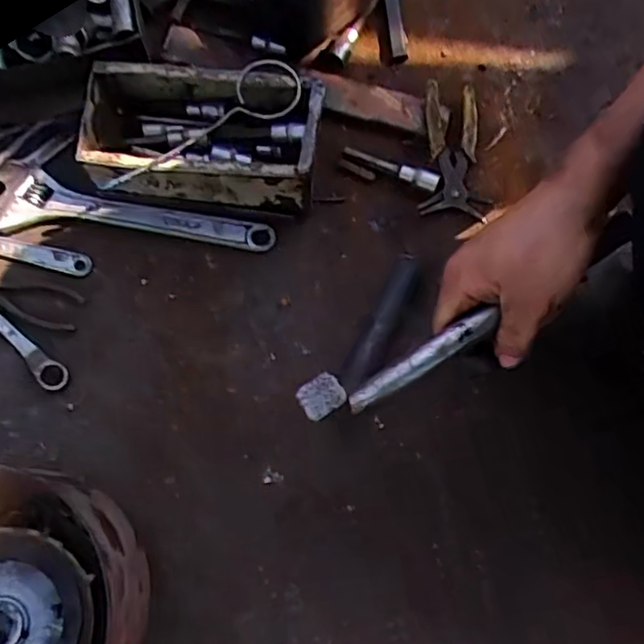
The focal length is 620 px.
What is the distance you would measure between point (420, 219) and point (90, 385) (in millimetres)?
349

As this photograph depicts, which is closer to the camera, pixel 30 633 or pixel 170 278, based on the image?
pixel 30 633

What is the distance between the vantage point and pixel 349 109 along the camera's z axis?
2.012 feet

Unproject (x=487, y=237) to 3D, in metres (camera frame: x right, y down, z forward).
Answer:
(0.106, -0.055, 0.399)

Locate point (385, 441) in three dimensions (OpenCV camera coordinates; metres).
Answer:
(0.056, 0.107, 0.554)

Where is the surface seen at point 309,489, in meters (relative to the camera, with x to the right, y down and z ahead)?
(-0.011, 0.148, 0.547)

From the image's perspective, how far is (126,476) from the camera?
1.815ft

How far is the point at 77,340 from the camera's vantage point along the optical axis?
574 mm

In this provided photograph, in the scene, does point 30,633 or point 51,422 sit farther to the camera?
point 51,422

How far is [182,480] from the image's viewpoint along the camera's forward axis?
554 mm

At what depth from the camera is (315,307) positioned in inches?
23.12

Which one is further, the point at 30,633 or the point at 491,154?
the point at 491,154

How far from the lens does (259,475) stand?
1.811ft

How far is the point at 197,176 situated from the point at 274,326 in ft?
0.496

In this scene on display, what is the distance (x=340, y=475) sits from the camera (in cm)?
54.9

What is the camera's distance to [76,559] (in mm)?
507

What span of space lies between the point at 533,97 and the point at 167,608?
1.915 ft

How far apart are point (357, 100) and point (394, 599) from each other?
465 mm

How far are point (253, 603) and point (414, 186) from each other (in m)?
0.402

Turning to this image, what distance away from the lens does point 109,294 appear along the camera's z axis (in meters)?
0.590

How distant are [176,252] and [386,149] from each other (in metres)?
0.232
